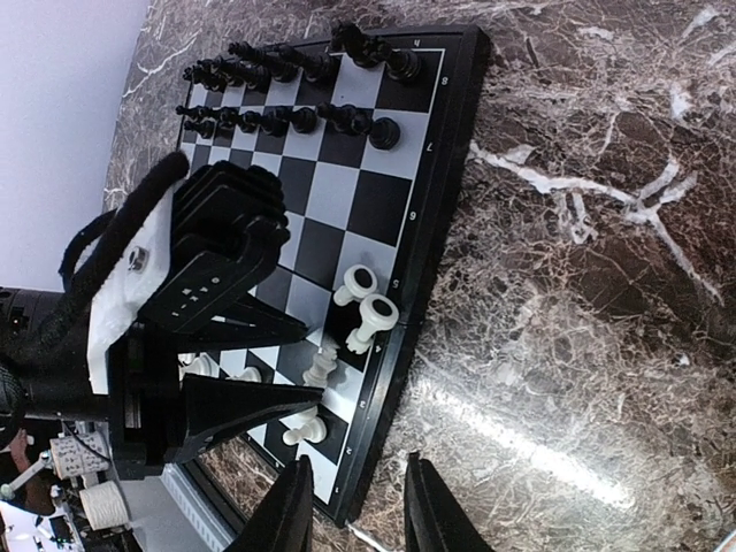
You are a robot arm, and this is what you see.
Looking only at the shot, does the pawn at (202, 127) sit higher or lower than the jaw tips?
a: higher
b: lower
a
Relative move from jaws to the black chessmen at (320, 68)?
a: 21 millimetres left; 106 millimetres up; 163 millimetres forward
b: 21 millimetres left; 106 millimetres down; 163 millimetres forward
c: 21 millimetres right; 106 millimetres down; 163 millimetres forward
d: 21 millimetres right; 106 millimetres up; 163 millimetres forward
a
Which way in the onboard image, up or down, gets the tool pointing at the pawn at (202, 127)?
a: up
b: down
a
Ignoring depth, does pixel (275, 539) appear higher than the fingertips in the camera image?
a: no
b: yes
a
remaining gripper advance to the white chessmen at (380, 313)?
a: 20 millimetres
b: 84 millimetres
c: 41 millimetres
b
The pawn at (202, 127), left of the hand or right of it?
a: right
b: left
b
